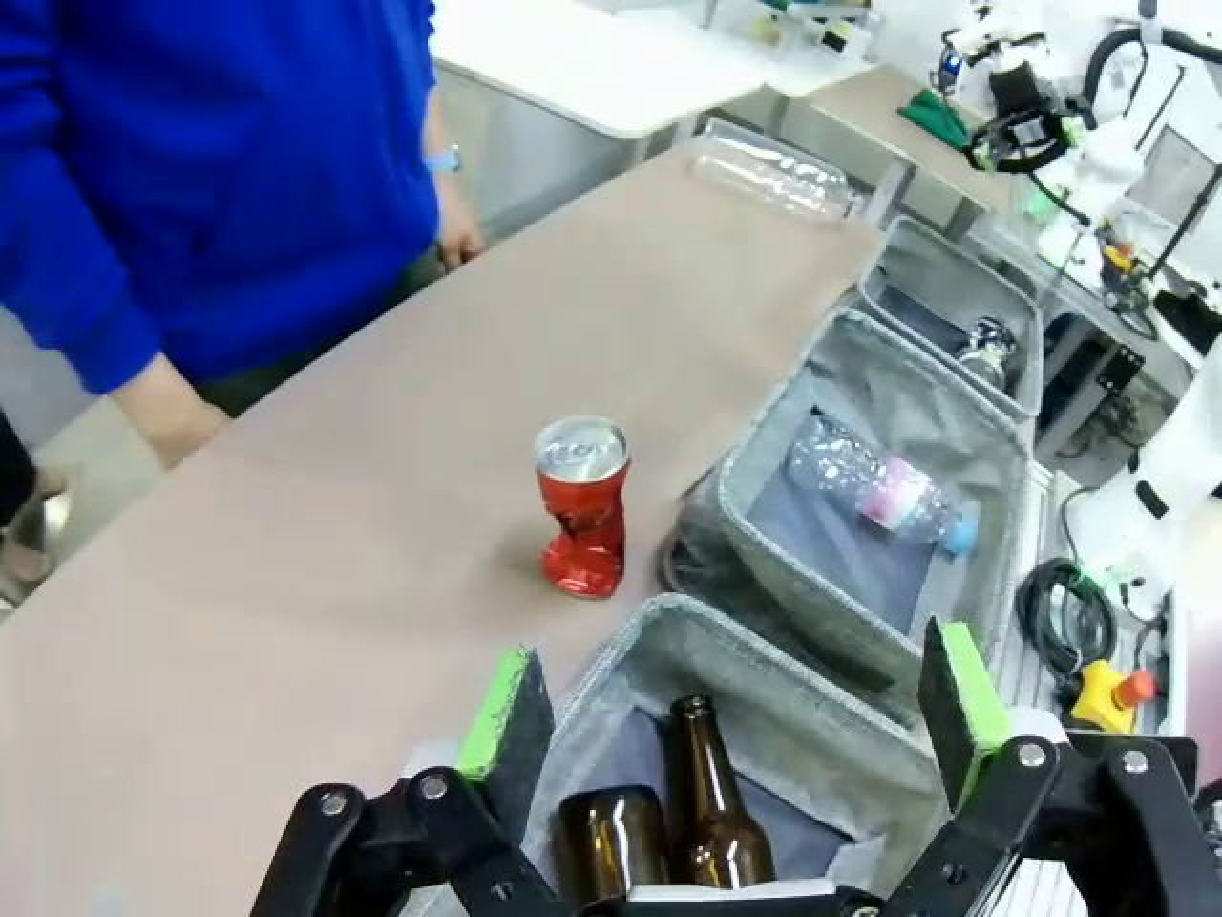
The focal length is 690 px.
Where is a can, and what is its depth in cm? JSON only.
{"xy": [579, 449], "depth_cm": 37.2}
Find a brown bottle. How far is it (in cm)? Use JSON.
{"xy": [722, 851], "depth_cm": 31.4}
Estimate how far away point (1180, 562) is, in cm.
77.1
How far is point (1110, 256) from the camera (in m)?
1.614
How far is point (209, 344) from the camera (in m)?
0.502
